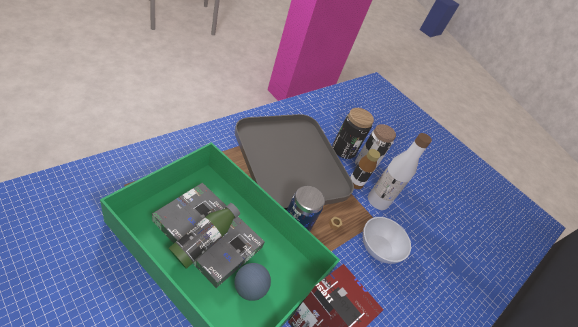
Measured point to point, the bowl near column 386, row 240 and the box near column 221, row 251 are 39 cm apart.
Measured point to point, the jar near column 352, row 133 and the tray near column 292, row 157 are 17 cm apart.
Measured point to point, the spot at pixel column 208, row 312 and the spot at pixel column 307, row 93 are 75 cm apart.
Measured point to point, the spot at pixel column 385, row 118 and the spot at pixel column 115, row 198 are 85 cm apart.
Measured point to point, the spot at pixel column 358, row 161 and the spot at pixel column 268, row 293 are 45 cm apart.
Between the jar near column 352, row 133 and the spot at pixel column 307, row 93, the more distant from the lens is the spot at pixel column 307, row 93.
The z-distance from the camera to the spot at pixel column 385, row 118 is 119 cm.
